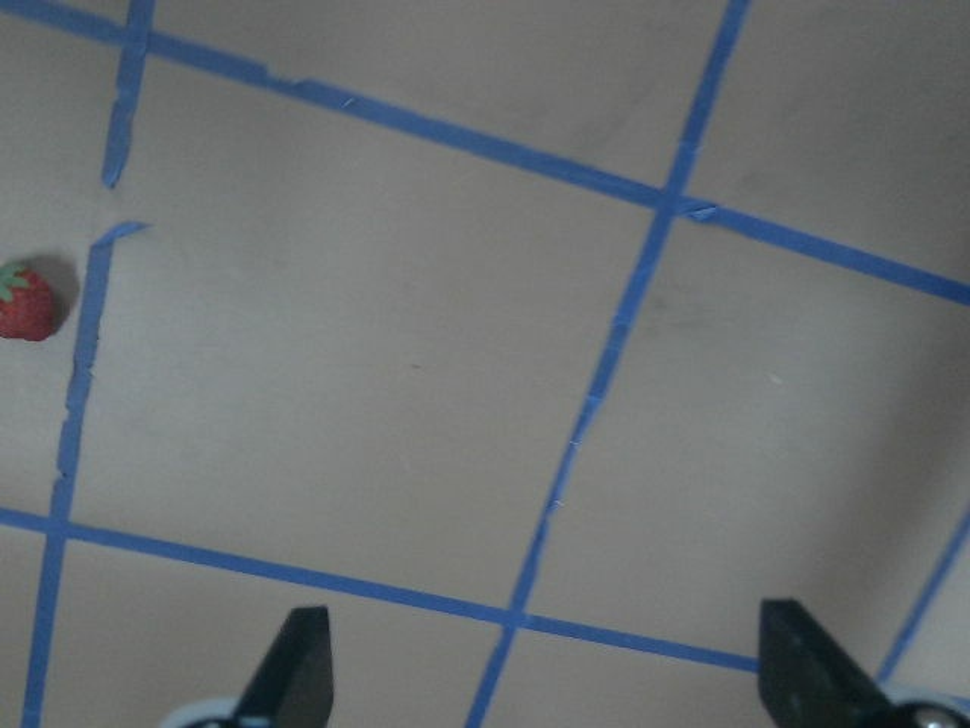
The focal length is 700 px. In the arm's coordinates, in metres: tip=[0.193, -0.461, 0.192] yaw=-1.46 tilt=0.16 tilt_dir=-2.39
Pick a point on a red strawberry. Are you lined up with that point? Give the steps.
Red strawberry: pixel (25, 291)
Spot straight below the gripper: (477, 393)
Gap right in the picture ≈ -0.193 m
Gap up in the picture ≈ 0.061 m
Picture right, in the arm's axes = (cos(yaw), sin(yaw)) = (cos(-1.46), sin(-1.46)) = (0.111, -0.994)
Picture up, in the arm's axes = (-sin(yaw), cos(yaw)) = (0.994, 0.111)
Move = gap right × picture right + gap up × picture up = -0.193 × (0.111, -0.994) + 0.061 × (0.994, 0.111) = (0.039, 0.199) m
Target = tip + move = (0.193, -0.461) + (0.039, 0.199) = (0.232, -0.262) m
Distance to move = √(0.039² + 0.199²) = 0.203 m
Lined up (within 0.02 m)? 0.203 ≥ 0.02, so no
